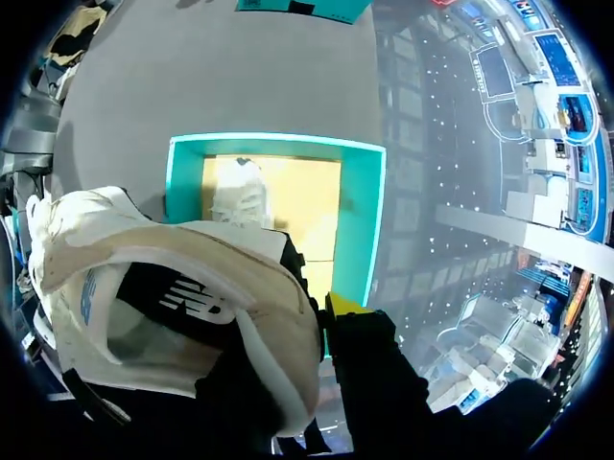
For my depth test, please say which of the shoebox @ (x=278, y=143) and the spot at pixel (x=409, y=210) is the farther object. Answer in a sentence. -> As for the shoebox @ (x=278, y=143) and the spot at pixel (x=409, y=210), the farther away is the spot at pixel (x=409, y=210).
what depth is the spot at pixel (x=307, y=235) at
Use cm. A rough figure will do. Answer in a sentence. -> The range from the camera to the spot at pixel (x=307, y=235) is 41 cm.
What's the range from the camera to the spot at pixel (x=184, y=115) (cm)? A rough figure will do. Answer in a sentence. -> The depth of the spot at pixel (x=184, y=115) is 31 cm.
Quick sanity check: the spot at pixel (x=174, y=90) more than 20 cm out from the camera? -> Yes.
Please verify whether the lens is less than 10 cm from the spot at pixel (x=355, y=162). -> No.
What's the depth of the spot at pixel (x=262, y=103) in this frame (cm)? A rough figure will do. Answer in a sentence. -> The spot at pixel (x=262, y=103) is at a depth of 35 cm.
